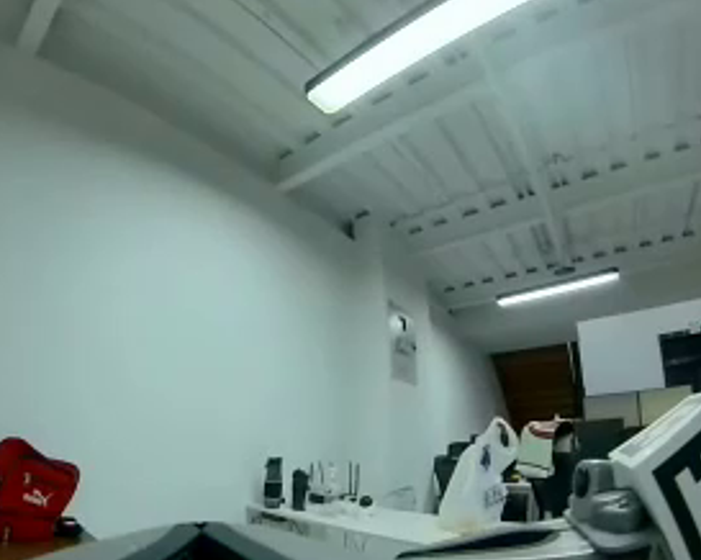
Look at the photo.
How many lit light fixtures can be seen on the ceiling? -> There are two lit light fixtures on the ceiling.
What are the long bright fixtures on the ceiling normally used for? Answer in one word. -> Lighting
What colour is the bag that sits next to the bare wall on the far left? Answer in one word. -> Red
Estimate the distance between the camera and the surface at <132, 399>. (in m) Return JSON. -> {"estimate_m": 1.31}
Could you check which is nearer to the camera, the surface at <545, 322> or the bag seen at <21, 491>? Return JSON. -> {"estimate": "bag seen at <21, 491>"}
